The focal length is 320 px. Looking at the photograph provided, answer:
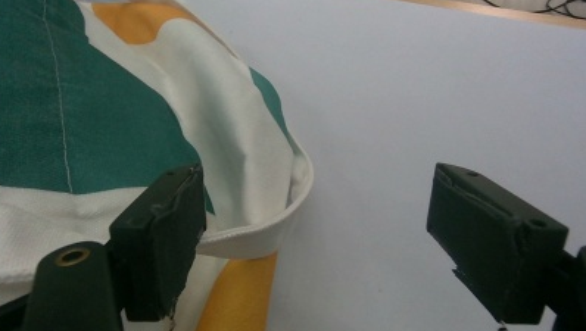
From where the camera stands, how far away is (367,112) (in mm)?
273

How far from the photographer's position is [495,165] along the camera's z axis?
23.5 centimetres

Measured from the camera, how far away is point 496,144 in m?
0.245

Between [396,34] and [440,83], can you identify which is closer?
[440,83]

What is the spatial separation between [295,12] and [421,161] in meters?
0.246

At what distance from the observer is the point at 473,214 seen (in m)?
0.080

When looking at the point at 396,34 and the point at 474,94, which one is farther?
the point at 396,34

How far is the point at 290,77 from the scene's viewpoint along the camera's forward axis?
30.8 centimetres

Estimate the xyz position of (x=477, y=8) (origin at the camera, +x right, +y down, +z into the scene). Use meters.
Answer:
(0.215, -0.183, 0.371)

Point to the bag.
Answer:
(89, 114)

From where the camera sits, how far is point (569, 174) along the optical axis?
22.8 centimetres

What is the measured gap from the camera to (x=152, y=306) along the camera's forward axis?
0.223 feet

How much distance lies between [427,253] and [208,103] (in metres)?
0.164

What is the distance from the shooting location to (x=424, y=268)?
7.63 inches

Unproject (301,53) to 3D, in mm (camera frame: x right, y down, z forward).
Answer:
(8, -115, 329)

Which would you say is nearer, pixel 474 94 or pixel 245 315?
pixel 245 315

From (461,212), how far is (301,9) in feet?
1.181
